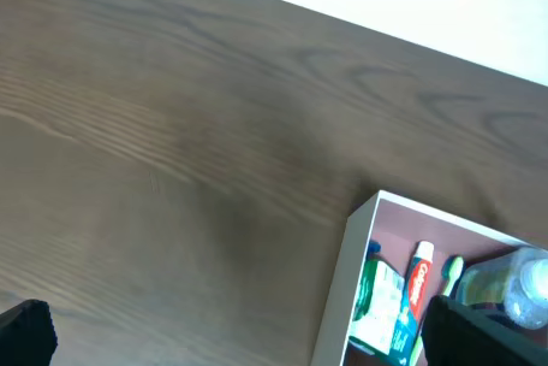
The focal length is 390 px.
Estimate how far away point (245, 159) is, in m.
0.50
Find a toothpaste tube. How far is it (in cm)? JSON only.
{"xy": [409, 319], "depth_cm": 42.0}
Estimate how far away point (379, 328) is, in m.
0.40
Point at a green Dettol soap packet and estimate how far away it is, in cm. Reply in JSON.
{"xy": [382, 282], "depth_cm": 40.8}
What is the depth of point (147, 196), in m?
0.47
